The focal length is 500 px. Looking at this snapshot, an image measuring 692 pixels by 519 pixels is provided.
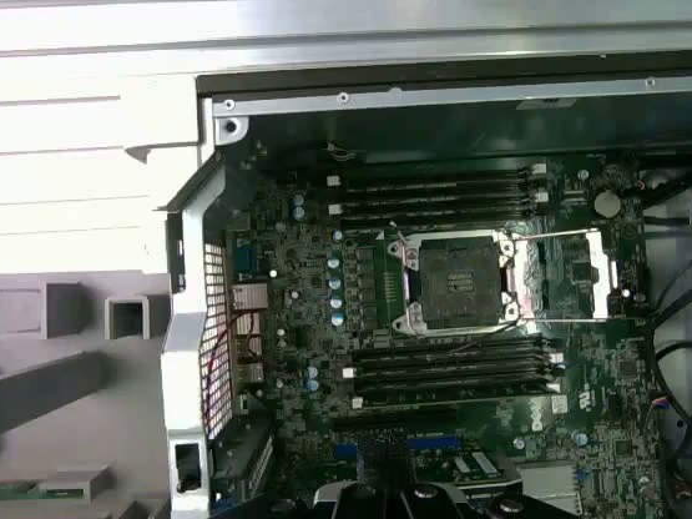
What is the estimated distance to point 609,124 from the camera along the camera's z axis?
0.289 metres

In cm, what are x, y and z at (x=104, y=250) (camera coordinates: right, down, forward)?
(-18.6, -0.7, 38.3)

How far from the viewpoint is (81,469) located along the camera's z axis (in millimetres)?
368

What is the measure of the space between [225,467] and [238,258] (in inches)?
5.69

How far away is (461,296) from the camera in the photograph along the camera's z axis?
1.181 ft

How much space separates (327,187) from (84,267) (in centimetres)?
19.9

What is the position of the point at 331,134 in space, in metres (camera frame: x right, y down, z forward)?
(-0.008, -0.068, 0.271)

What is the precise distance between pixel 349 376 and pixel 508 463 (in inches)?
4.64

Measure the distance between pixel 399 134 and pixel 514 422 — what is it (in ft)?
0.743

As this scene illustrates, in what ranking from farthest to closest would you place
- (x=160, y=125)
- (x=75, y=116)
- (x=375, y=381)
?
1. (x=75, y=116)
2. (x=375, y=381)
3. (x=160, y=125)

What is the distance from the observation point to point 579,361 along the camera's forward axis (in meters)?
0.362

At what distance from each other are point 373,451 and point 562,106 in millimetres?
194

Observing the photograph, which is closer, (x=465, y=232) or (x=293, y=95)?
(x=293, y=95)

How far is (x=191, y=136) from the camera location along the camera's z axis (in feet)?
0.701

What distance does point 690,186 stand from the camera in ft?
1.231

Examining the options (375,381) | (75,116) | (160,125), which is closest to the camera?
(160,125)

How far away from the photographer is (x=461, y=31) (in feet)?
1.276

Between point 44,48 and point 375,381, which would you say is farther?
point 44,48

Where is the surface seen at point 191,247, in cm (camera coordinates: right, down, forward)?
(-7.1, -0.5, 22.7)

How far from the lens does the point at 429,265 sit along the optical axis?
1.182ft

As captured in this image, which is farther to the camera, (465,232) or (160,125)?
(465,232)

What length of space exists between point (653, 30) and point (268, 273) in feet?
1.179

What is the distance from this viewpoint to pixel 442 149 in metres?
0.337
